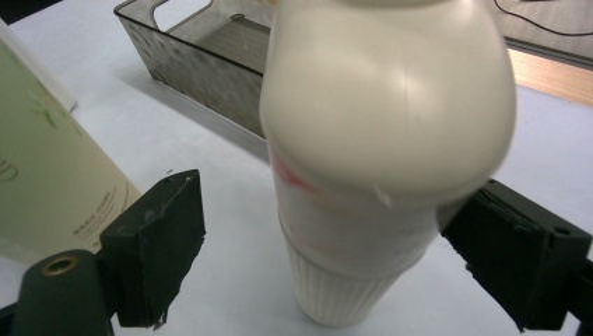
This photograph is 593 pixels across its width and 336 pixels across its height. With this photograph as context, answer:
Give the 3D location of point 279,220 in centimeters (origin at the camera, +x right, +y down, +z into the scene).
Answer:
(-1.3, 4.1, 23.4)

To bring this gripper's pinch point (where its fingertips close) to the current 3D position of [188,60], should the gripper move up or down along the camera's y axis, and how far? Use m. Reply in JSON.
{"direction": "up", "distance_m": 0.098}

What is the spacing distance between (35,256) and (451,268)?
0.832 ft

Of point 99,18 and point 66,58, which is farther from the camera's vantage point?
point 99,18

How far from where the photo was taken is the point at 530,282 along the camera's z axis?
0.07m

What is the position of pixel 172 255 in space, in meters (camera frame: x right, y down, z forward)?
(-0.031, 0.022, 0.076)

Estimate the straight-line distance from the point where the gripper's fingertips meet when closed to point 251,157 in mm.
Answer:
164

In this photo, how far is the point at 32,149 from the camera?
135 millimetres

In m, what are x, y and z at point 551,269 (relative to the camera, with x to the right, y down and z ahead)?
(0.054, 0.022, 0.064)

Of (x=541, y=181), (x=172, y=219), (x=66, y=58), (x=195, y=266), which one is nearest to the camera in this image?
(x=172, y=219)

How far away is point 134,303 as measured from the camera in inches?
2.61

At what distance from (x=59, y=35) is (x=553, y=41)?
181.3 cm

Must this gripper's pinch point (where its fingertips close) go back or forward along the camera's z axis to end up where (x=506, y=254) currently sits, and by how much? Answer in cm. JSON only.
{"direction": "back", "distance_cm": 4.0}

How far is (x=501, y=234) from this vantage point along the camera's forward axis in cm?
7.3

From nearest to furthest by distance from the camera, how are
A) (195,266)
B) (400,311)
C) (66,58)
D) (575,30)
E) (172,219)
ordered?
(172,219), (400,311), (195,266), (66,58), (575,30)

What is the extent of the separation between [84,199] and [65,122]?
4.3 centimetres

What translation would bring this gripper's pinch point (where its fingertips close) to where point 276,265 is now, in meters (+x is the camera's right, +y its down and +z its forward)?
(-0.023, 0.062, 0.102)

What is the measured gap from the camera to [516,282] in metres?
0.07

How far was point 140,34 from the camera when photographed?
0.28m

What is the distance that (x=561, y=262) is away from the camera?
6.3 cm

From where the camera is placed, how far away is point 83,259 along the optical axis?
2.42 inches

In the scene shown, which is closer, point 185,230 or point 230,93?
point 185,230

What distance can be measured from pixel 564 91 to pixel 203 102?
0.38 meters

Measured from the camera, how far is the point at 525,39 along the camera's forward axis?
1.38 meters

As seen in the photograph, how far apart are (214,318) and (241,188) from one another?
0.10m

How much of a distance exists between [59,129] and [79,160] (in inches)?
0.76

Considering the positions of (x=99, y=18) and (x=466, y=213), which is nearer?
(x=466, y=213)
